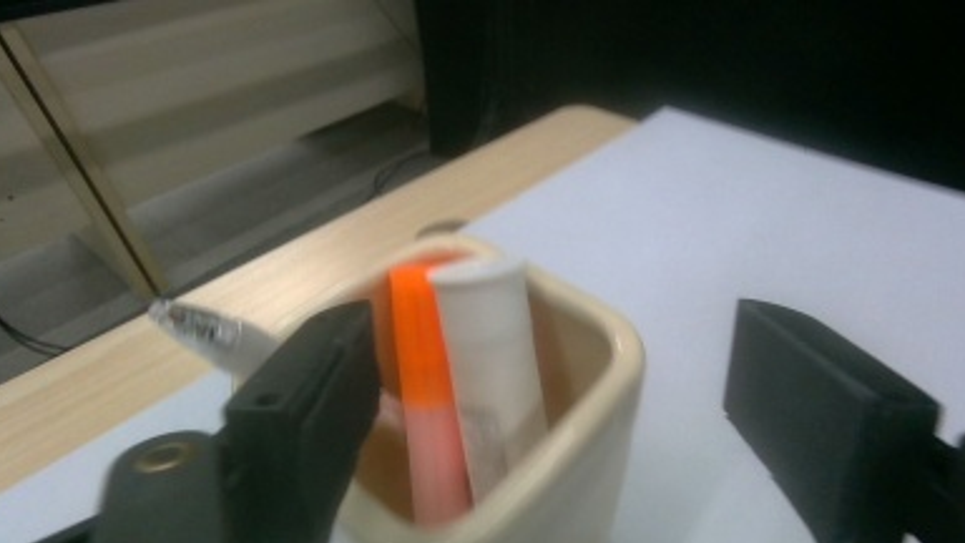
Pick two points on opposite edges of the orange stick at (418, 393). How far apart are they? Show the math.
Actual size ≈ 1.4 cm
Opposite edges: (400, 396), (450, 390)
Apparent size = √((450 - 400)² + (396 - 390)²) = 50 px
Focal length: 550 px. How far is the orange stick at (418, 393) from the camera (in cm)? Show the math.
Distance from the camera = focal length · actual size / apparent size = 550 · 1.4 / 50 = 15.4 cm
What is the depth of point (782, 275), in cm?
31.5
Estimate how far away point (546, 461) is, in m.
0.107
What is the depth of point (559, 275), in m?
0.321
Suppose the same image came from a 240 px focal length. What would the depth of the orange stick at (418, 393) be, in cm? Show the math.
Distance from the camera = focal length · actual size / apparent size = 240 · 1.4 / 50 = 6.7 cm
